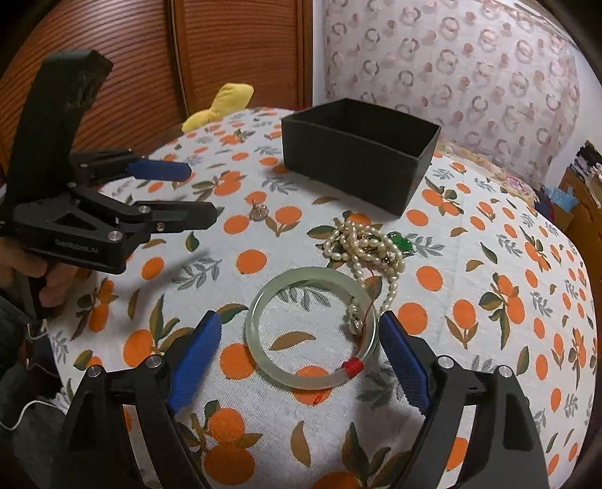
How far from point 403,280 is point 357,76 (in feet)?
7.216

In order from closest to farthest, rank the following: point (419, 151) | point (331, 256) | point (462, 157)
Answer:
1. point (331, 256)
2. point (419, 151)
3. point (462, 157)

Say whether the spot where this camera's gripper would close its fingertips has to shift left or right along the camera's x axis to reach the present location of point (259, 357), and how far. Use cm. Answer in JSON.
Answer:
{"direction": "left", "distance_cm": 2.2}

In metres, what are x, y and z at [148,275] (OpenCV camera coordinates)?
(-0.115, 0.016, 0.149)

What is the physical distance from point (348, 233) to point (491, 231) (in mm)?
158

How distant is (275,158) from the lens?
24.7 centimetres

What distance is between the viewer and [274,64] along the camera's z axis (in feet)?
2.756

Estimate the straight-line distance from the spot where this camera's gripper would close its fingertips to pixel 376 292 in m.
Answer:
0.049

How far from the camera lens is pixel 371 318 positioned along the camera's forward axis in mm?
120

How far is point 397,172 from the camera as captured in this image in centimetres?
15.3

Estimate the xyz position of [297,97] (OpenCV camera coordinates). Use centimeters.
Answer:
(-1.3, -88.6, 109.9)

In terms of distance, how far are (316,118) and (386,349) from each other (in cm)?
23.3

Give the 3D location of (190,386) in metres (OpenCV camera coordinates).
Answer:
(-0.043, 0.052, 0.073)

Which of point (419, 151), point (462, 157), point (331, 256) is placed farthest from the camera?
point (462, 157)

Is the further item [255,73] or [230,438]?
[255,73]

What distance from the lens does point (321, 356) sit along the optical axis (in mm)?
115

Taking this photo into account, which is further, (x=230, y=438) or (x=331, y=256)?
(x=331, y=256)

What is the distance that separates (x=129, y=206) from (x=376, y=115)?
27.3 centimetres

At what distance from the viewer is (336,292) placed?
0.457 ft

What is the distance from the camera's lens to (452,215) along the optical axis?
18.5cm

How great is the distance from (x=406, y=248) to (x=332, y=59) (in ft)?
7.515

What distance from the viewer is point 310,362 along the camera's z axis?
0.370ft

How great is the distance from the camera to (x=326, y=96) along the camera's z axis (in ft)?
6.225

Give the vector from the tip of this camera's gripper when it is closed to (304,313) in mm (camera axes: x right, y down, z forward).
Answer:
(2, -2, 2)

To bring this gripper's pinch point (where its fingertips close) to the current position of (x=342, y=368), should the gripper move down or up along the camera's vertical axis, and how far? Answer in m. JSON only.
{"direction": "down", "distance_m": 0.021}

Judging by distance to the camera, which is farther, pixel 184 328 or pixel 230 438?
pixel 184 328

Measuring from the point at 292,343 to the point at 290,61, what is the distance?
1.309 meters
